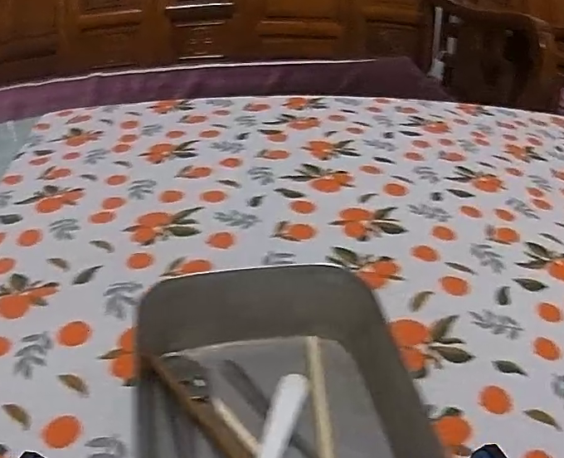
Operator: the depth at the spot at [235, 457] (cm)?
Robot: 22.1 cm
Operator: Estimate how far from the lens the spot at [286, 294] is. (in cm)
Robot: 27.8 cm
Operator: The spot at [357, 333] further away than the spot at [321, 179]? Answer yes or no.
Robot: no
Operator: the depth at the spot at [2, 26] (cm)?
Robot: 110.5 cm
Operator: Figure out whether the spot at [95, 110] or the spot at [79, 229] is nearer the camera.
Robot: the spot at [79, 229]
